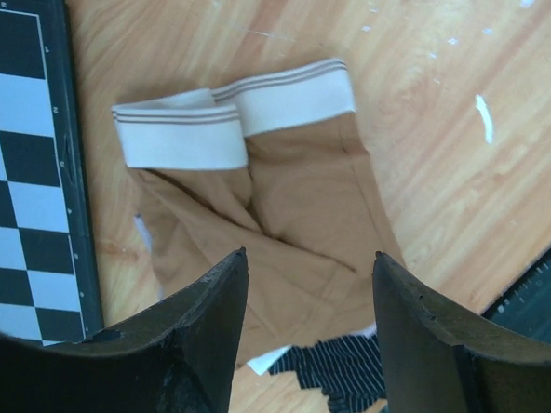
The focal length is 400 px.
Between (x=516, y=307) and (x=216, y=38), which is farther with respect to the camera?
(x=516, y=307)

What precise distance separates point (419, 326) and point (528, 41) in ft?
0.777

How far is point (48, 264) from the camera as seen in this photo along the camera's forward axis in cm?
31.5

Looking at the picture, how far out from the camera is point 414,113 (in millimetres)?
261

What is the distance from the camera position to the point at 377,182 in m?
0.286

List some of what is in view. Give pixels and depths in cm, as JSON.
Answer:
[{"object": "tan underwear", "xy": [302, 198], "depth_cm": 25.8}, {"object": "black underwear", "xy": [340, 366], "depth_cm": 32.9}, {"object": "small pale scrap", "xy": [270, 360], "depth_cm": 35.1}]

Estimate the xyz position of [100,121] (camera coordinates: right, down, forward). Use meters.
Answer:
(-0.118, -0.058, 0.285)

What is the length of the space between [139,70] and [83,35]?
0.123 feet

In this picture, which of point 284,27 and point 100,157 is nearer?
point 284,27

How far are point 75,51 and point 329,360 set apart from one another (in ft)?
0.953

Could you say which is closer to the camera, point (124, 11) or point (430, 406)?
point (430, 406)

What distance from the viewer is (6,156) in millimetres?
279

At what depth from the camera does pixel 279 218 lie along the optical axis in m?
0.262

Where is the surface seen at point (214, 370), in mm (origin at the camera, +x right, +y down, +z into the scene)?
(-14, 39, 98)

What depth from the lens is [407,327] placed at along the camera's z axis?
3.62 inches

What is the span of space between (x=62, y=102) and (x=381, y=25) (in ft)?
0.662

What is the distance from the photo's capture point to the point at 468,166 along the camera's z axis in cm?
27.3

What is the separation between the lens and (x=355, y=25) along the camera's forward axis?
243 mm
